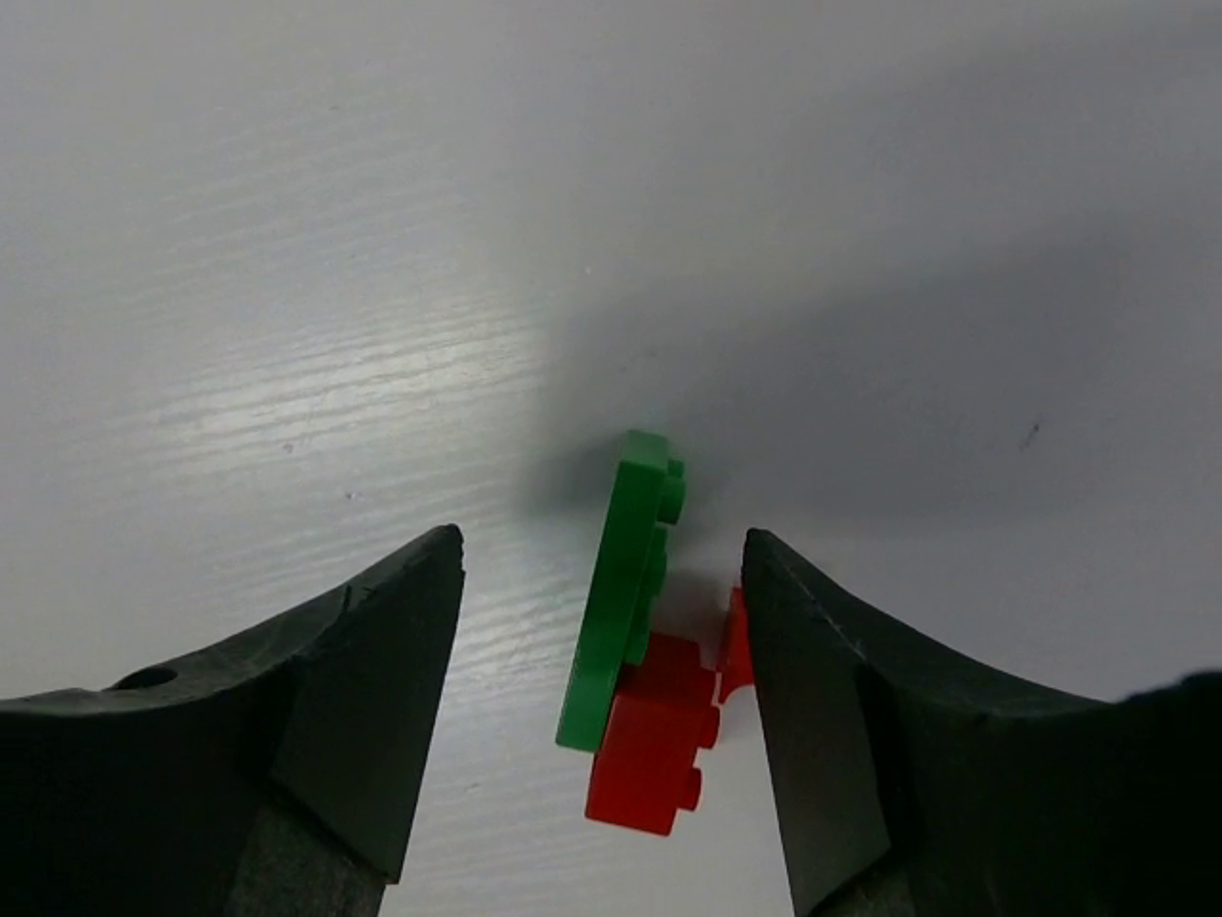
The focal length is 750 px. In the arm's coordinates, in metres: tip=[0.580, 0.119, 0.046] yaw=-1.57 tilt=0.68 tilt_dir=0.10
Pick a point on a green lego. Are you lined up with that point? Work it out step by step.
Green lego: at (629, 595)
Spot straight below the gripper: (599, 547)
Offset right in the picture ≈ 0.007 m
Offset up in the picture ≈ -0.007 m
Picture right, in the arm's axes = (cos(yaw), sin(yaw)) = (cos(-1.57), sin(-1.57)) = (0.001, -1.000)
Picture up, in the arm's axes = (-sin(yaw), cos(yaw)) = (1.000, 0.001)
Move = offset right * picture right + offset up * picture up = 0.007 * (0.001, -1.000) + (-0.007) * (1.000, 0.001) = (-0.007, -0.007) m
Goal = tip + move = (0.580, 0.119) + (-0.007, -0.007) = (0.573, 0.112) m
Length of the move = sqrt((-0.007)^2 + (-0.007)^2) = 0.010 m
Lined up (within 0.02 m)? 0.010 < 0.02, so yes
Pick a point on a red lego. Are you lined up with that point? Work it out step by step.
Red lego: at (653, 734)
Spot straight below the gripper: (599, 547)
Offset right in the picture ≈ 0.011 m
Offset up in the picture ≈ -0.038 m
Picture right, in the arm's axes = (cos(yaw), sin(yaw)) = (cos(-1.57), sin(-1.57)) = (0.001, -1.000)
Picture up, in the arm's axes = (-sin(yaw), cos(yaw)) = (1.000, 0.001)
Move = offset right * picture right + offset up * picture up = 0.011 * (0.001, -1.000) + (-0.038) * (1.000, 0.001) = (-0.038, -0.011) m
Goal = tip + move = (0.580, 0.119) + (-0.038, -0.011) = (0.542, 0.108) m
Length of the move = sqrt((-0.038)^2 + (-0.011)^2) = 0.040 m
Lined up (within 0.02 m)? 0.040 >= 0.02, so no
